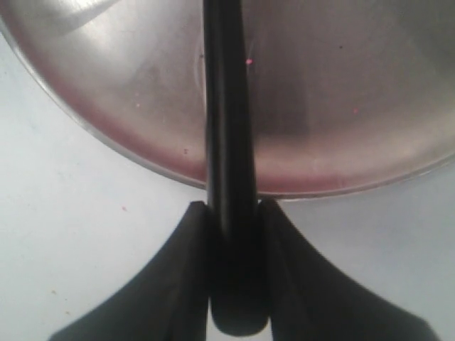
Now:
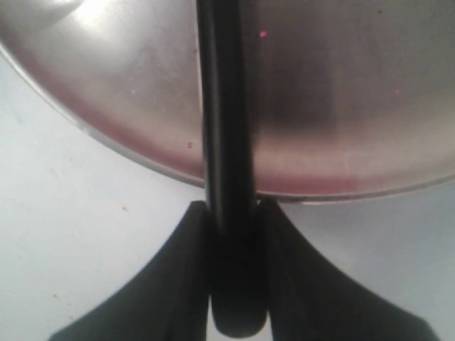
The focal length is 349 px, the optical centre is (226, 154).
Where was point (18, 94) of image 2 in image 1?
[33, 106]
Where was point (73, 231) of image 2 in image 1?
[76, 229]
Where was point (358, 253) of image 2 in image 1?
[326, 244]
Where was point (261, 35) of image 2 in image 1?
[247, 62]
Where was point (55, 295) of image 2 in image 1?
[54, 290]
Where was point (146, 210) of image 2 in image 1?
[143, 209]
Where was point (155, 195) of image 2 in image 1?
[152, 196]
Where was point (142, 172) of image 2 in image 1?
[142, 175]
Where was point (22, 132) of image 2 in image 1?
[34, 139]
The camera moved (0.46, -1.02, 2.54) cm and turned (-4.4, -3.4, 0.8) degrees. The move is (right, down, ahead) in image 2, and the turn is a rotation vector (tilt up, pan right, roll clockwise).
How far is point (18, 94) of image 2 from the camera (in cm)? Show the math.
In image 1: (33, 106)
Lens distortion: small
Corrected for the turn = (33, 106) rotated by (4.4, 3.4, -0.8) degrees = (56, 83)
Shift in x = 56 − 18 = 38 px
Pixels from centre = 56 − 226 = -170 px
Depth = (focal length × move right − pixels from centre × move ahead) / shift = (349 × 0.46 − (-170) × 2.54) / 38 = (160.54 − (-431.8)) / 38 = 592.34 / 38 = 15.6 cm
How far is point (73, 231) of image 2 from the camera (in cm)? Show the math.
In image 1: (76, 229)
Lens distortion: small
Corrected for the turn = (76, 229) rotated by (4.4, 3.4, -0.8) degrees = (103, 202)
Shift in x = 103 − 73 = 30 px
Pixels from centre = 103 − 226 = -123 px
Depth = (focal length × move right − pixels from centre × move ahead) / shift = (349 × 0.46 − (-123) × 2.54) / 30 = (160.54 − (-312.42)) / 30 = 472.96 / 30 = 15.8 cm
